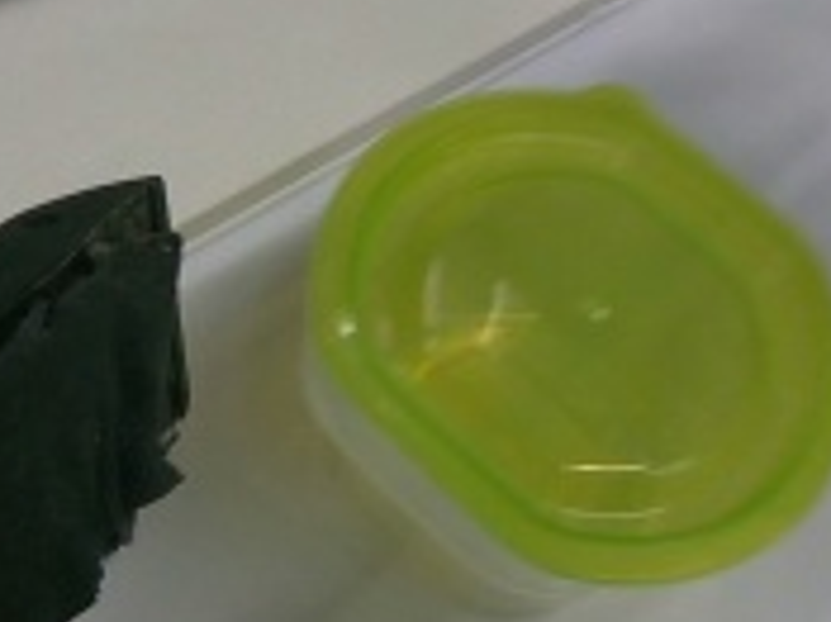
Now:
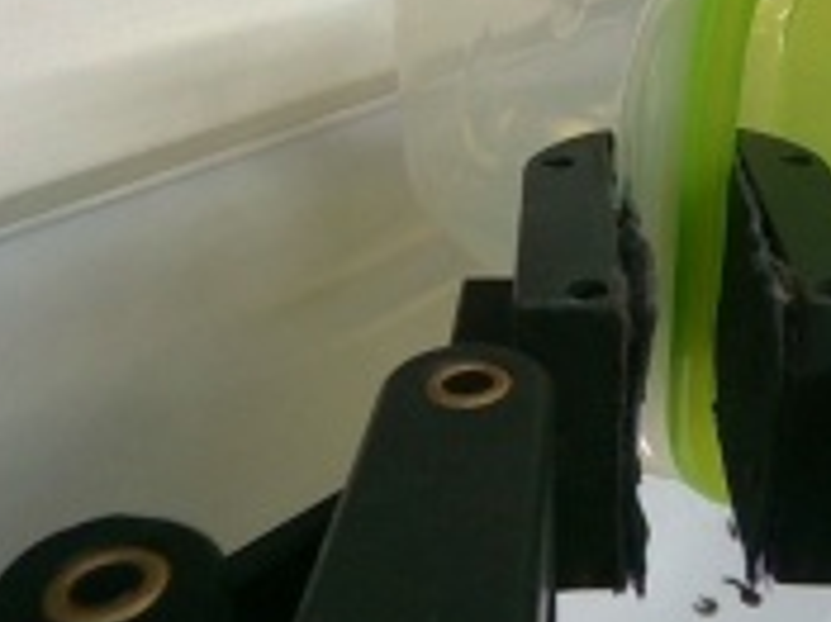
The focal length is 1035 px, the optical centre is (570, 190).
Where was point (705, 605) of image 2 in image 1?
hidden
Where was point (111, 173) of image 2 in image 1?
hidden
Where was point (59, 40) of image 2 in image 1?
[44, 172]
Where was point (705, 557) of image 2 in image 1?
hidden
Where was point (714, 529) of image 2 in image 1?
hidden
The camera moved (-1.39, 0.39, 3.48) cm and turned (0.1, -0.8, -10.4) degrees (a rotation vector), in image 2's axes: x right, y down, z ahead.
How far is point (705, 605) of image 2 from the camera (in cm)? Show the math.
Match in image 1: hidden, so can't triangulate
Depth by eye ≈ 19.9 cm
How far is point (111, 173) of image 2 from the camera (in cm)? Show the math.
Match in image 1: hidden, so can't triangulate
Depth by eye ≈ 18.6 cm
